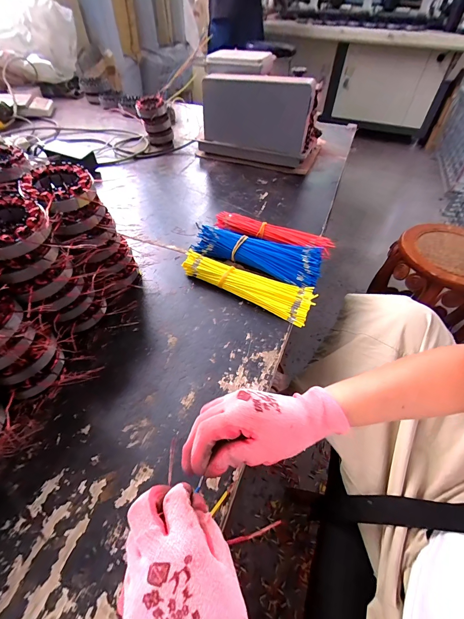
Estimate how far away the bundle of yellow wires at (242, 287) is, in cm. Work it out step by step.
Opposite edges: (186, 253), (309, 310)
True span ≈ 24.2 cm
Span in pixels = √((309 - 186)² + (310 - 253)²) = 136 px
Focal length ≈ 290 px
Distance = focal length × true span / span in pixels = 290 × 24.2 / 136 = 51.6 cm
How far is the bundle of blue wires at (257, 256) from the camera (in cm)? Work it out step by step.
Opposite edges: (191, 247), (320, 273)
True span ≈ 25.4 cm
Span in pixels = √((320 - 191)² + (273 - 247)²) = 132 px
Distance = focal length × true span / span in pixels = 290 × 25.4 / 132 = 55.8 cm
